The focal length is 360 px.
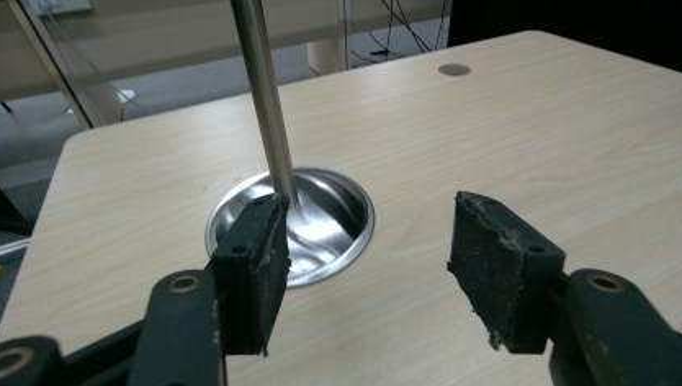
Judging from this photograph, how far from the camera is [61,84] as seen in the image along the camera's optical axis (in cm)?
126.0

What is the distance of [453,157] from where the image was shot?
38.1 centimetres

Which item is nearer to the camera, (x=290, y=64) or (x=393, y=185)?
(x=393, y=185)

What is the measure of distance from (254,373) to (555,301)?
19.3 centimetres

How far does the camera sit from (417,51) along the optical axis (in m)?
2.10

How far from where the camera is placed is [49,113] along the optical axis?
1793 millimetres

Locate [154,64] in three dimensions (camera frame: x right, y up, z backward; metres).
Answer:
(-0.727, 0.501, -1.378)

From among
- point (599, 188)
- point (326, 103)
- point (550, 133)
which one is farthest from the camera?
point (326, 103)

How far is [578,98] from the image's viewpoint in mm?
473

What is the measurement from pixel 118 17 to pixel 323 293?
4.699 ft

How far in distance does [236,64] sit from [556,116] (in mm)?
2148

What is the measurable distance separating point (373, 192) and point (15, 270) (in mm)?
1261

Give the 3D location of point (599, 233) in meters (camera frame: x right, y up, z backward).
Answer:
(0.216, -0.034, -0.293)

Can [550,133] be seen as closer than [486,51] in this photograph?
Yes

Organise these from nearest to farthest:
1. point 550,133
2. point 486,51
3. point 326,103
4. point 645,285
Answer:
point 645,285
point 550,133
point 326,103
point 486,51

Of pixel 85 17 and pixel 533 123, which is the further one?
pixel 85 17

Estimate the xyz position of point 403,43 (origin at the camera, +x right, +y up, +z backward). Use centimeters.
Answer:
(37.8, 91.1, -215.5)

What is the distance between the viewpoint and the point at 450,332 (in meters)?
0.23

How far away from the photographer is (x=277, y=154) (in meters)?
0.27

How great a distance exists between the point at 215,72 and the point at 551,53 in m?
1.98

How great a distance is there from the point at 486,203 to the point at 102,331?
0.26 metres

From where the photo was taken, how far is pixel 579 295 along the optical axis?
62mm

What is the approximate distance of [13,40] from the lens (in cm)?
115.5
